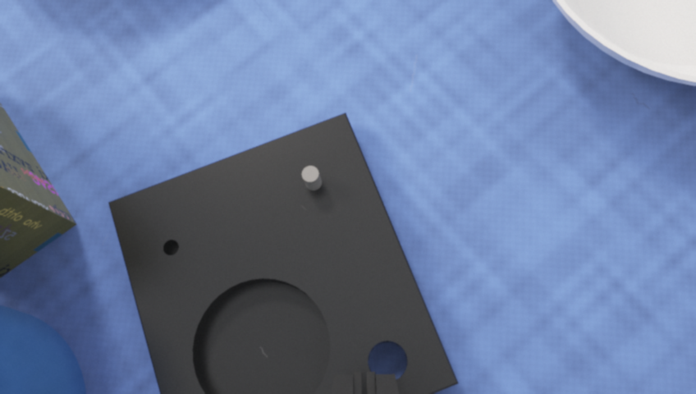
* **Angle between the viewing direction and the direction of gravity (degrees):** 17
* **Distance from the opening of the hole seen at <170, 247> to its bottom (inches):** 0.2
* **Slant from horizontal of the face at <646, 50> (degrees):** 0
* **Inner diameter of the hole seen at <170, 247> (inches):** 0.2
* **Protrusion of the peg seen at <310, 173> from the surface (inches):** 0.3
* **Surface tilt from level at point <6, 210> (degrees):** 90
